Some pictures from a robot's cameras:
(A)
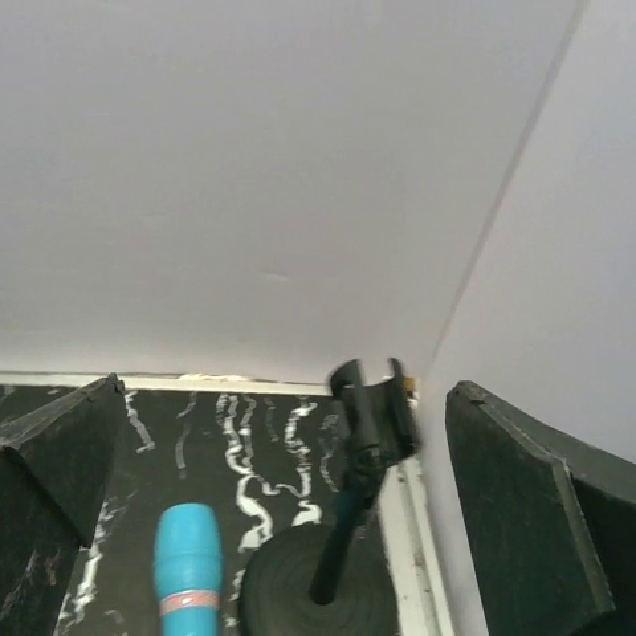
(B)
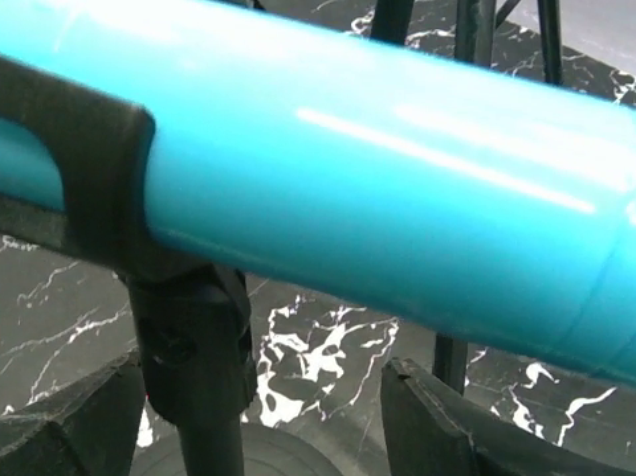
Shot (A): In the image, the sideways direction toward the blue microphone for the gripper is left.
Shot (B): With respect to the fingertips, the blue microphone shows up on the right side of the frame.
